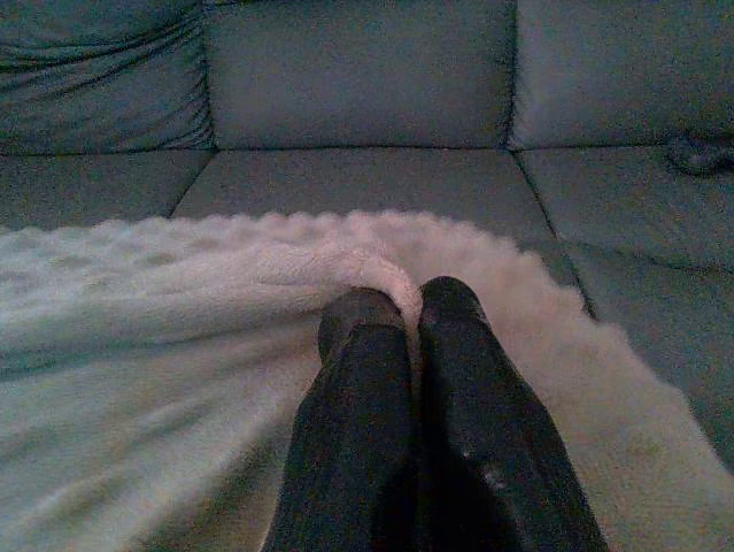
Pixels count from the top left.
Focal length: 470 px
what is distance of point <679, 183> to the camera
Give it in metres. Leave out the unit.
0.684
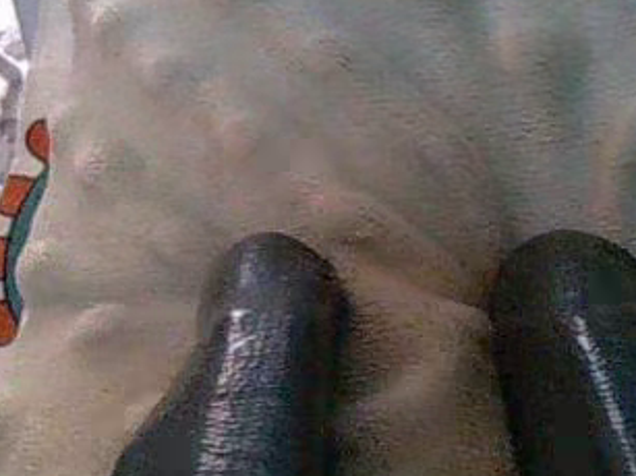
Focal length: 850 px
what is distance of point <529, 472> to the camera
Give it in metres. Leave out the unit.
0.075
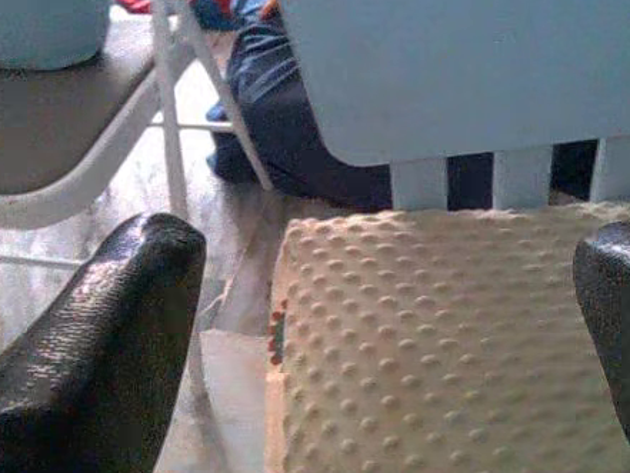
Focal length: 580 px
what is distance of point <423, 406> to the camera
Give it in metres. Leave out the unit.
0.379
